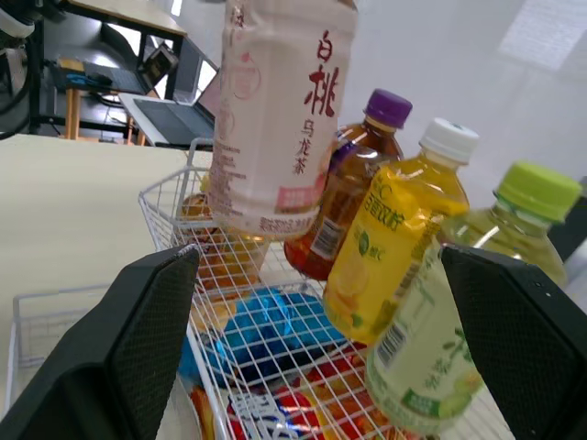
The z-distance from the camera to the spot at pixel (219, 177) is 19.6 cm.
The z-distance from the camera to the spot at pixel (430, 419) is 21.4 cm.
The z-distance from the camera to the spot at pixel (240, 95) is 17.7 cm.
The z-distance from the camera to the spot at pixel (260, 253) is 43.9 cm.
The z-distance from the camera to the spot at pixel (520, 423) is 7.1 cm.
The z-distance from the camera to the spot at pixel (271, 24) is 16.1 cm.
